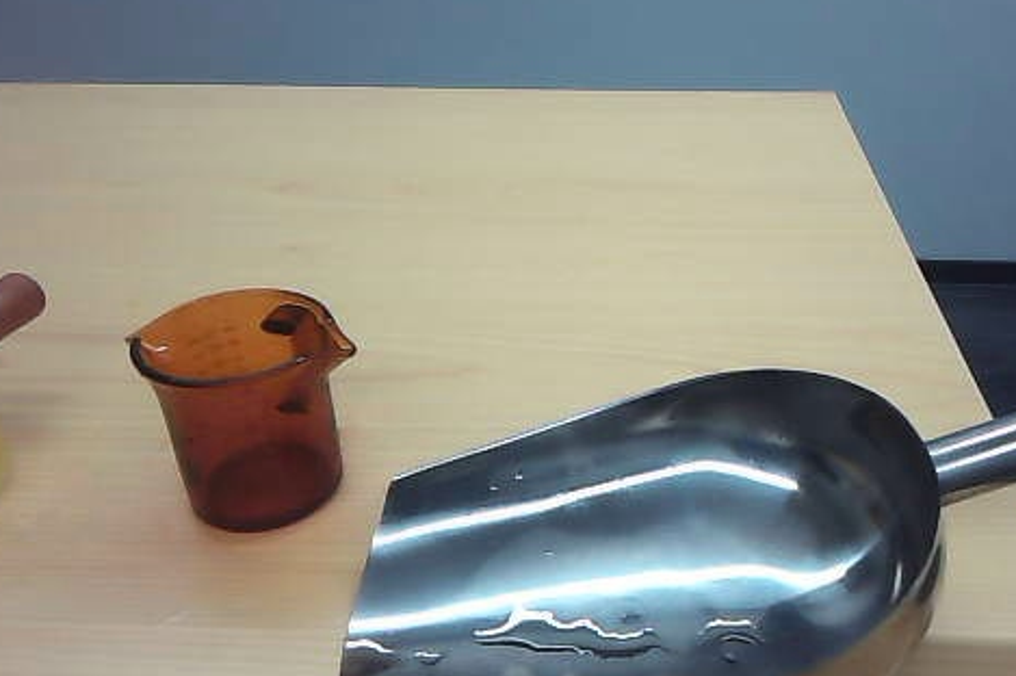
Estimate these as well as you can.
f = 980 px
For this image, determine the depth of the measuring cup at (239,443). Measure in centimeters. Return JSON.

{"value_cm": 30.5}

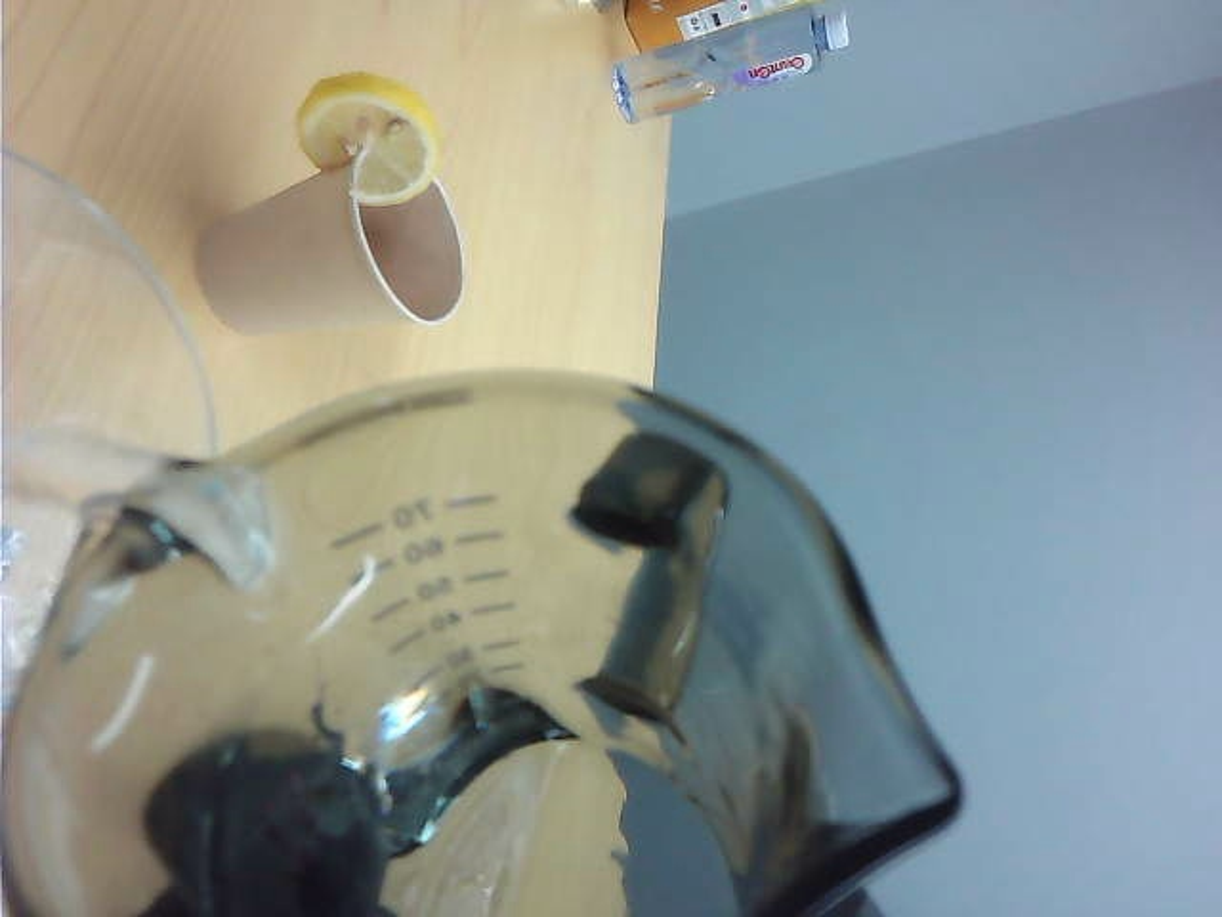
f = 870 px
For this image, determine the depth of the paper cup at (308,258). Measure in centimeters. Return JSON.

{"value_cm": 34.6}

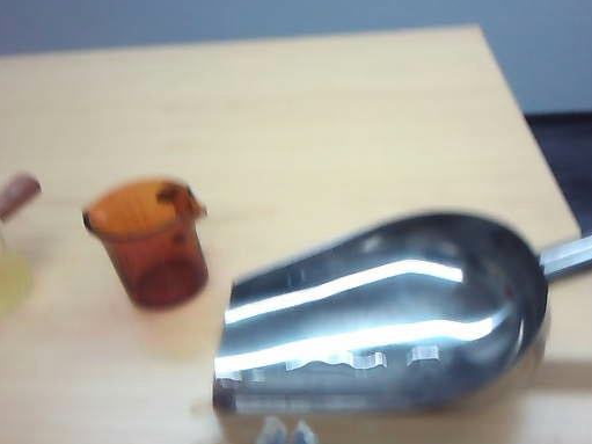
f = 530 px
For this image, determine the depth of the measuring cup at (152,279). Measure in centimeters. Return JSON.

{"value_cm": 30.0}

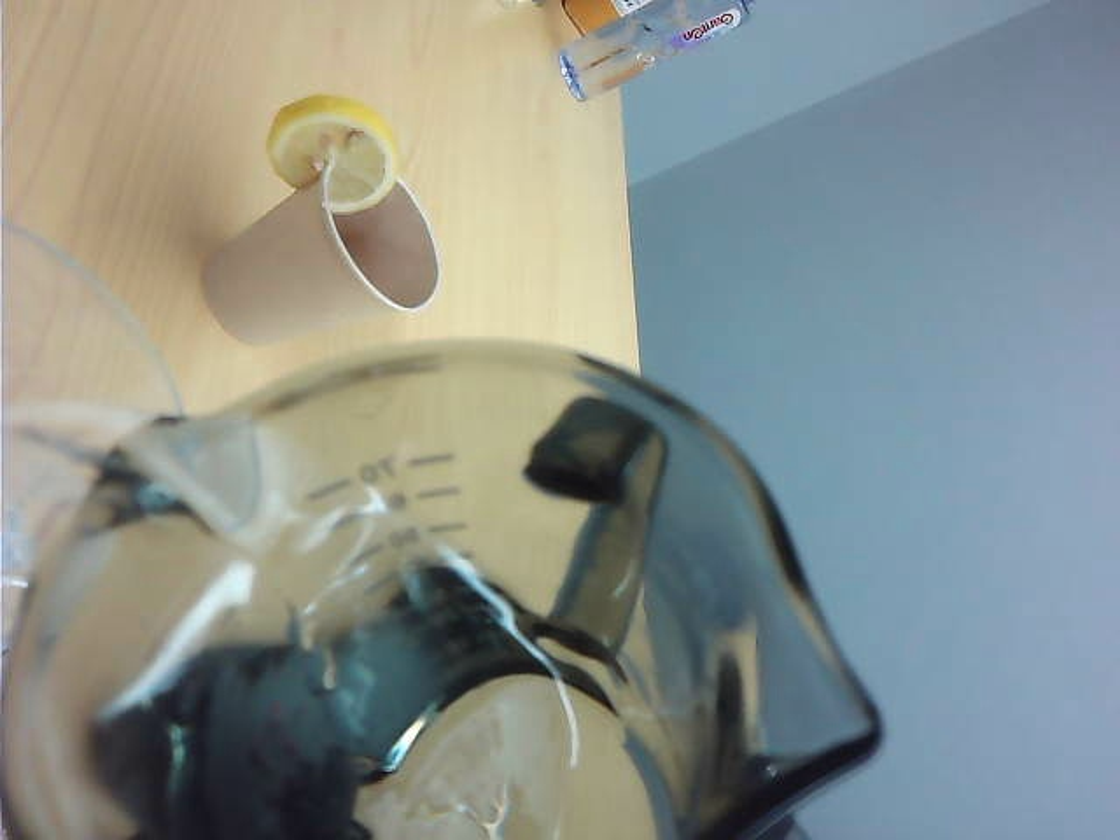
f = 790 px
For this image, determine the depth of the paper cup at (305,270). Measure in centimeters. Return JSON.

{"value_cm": 35.0}

